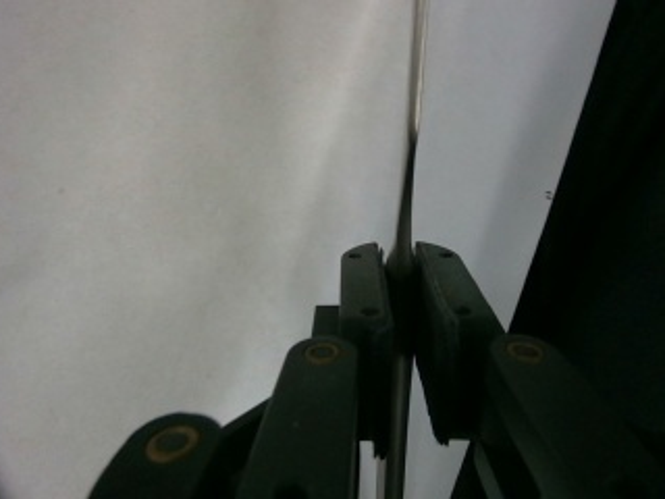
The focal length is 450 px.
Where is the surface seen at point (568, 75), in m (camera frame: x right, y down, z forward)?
(0.080, -0.059, 0.147)

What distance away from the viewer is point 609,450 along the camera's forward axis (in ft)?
0.156

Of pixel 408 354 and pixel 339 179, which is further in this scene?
pixel 339 179

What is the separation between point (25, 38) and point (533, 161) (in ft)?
0.501

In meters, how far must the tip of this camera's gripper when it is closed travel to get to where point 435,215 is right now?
0.039

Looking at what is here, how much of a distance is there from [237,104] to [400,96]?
1.94 inches

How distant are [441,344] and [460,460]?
0.309 feet

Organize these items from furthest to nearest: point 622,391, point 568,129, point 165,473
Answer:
1. point 622,391
2. point 568,129
3. point 165,473

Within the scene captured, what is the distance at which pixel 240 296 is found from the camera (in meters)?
0.136

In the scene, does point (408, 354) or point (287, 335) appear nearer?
point (408, 354)

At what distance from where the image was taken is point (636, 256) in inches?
7.06

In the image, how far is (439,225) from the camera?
0.144 meters

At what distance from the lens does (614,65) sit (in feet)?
0.620

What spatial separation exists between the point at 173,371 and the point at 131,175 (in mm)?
58

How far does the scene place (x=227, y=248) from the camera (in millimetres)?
135

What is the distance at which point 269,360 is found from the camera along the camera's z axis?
0.455ft

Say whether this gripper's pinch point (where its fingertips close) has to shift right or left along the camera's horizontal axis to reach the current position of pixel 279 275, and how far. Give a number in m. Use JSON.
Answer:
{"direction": "left", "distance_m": 0.032}

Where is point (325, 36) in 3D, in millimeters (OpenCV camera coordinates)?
(-2, -64, 135)

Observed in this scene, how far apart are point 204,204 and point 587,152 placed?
0.528 ft

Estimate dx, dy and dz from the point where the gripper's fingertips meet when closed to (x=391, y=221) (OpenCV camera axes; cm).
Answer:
(0.2, -1.6, 2.8)

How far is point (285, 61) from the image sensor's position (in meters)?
0.134

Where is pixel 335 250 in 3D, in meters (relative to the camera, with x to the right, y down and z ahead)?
(0.001, 0.000, 0.140)

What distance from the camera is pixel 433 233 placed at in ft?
0.470

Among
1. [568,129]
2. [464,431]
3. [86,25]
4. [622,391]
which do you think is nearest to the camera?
[464,431]

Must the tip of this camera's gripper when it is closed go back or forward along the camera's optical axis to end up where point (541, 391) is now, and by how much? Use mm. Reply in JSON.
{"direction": "back", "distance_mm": 56}

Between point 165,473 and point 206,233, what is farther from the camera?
point 206,233

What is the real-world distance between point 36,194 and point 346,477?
0.395ft
